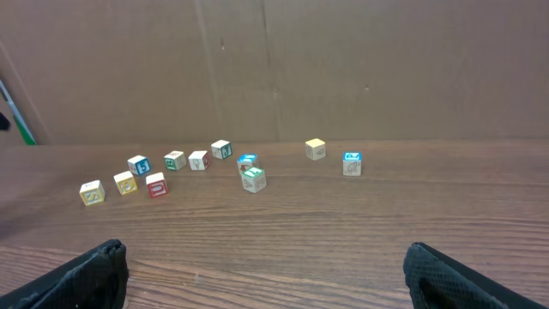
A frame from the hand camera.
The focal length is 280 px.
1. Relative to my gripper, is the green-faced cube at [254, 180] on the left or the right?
Left
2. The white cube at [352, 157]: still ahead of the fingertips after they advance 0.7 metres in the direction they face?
No
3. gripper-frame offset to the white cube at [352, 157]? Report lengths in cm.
Right 13.2 centimetres, down 13.0 centimetres and forward 35.3 centimetres
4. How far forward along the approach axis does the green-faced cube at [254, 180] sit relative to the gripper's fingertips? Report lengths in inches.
12.9 inches
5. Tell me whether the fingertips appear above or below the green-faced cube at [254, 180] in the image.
Below
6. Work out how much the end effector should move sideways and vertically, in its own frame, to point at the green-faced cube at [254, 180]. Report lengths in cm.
Left 3.1 centimetres and down 16.1 centimetres
